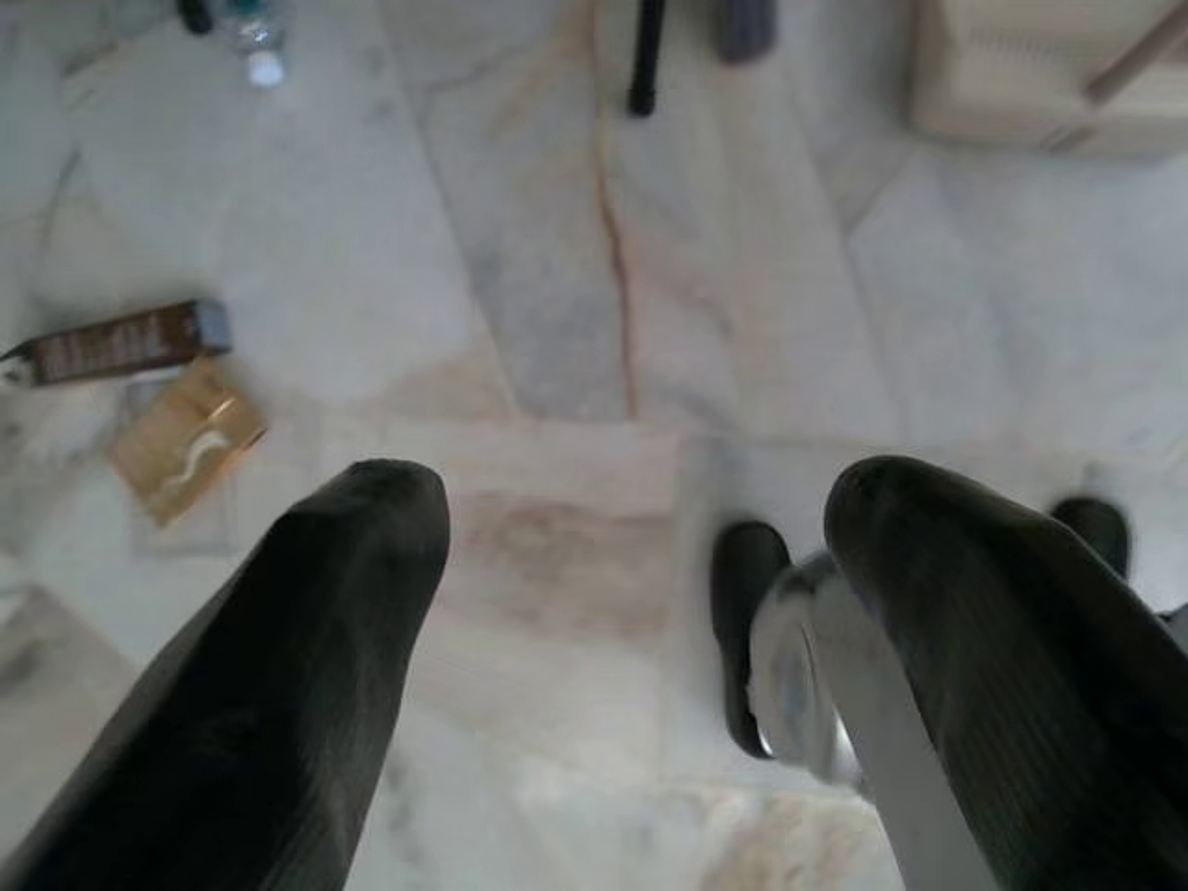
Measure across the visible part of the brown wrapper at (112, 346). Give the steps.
Actual size ≈ 5.2 cm
Edge pixels: (106, 320), (120, 376)
Size in the image = √((120 - 106)² + (376 - 320)²) = 58 px
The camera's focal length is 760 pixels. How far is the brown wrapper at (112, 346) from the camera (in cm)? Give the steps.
Depth = focal length × actual size / size in the image = 760 × 5.2 / 58 = 68.1 cm
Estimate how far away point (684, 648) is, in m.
0.669
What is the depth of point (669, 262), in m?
0.669
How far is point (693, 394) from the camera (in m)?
0.667
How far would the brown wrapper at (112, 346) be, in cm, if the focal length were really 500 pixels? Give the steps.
Depth = focal length × actual size / size in the image = 500 × 5.2 / 58 = 44.8 cm
